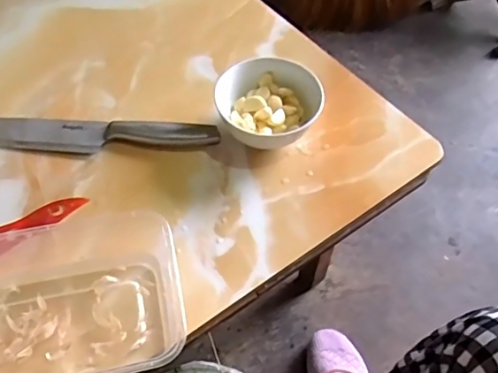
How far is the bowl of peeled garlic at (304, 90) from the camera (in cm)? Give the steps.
Edges: (214, 101), (325, 101)
Actual span ≈ 11.9 cm
Span in the image = 325 − 214 = 111 px
Focal length ≈ 520 px
Distance = focal length × actual span / span in the image = 520 × 11.9 / 111 = 55.7 cm
